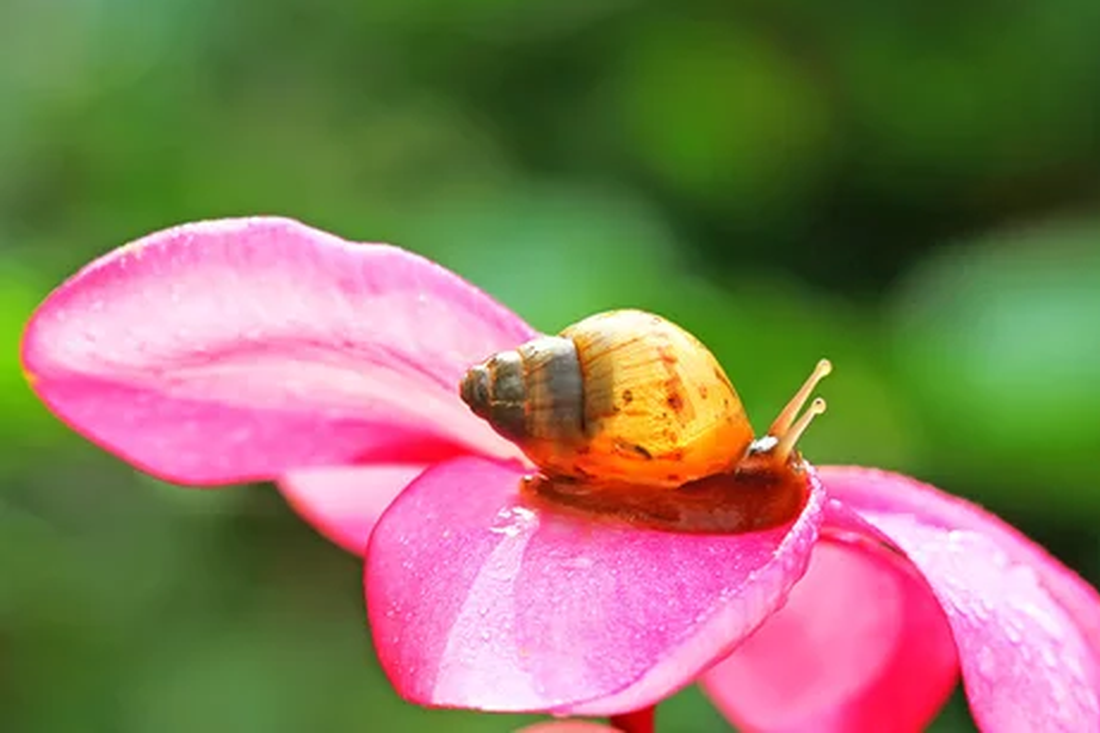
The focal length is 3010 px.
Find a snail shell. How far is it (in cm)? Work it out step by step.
Position in the image: (616, 402)
Endpoints: (464, 380), (750, 423)
Size in pixels = sqrt((750 - 464)^2 + (423 - 380)^2) = 289 px
Actual size: about 2.1 cm
Depth = focal length * actual size / size in pixels = 3010 * 2.1 / 289 = 21.9 cm
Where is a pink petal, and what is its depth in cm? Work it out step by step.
Position in the image: (266, 352)
Endpoints: (22, 347), (523, 337)
Size in pixels = sqrt((523 - 22)^2 + (347 - 337)^2) = 501 px
Actual size: about 3.9 cm
Depth = focal length * actual size / size in pixels = 3010 * 3.9 / 501 = 23.4 cm
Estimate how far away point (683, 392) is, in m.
0.222
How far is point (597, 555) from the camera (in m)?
0.220
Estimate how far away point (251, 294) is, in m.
0.227
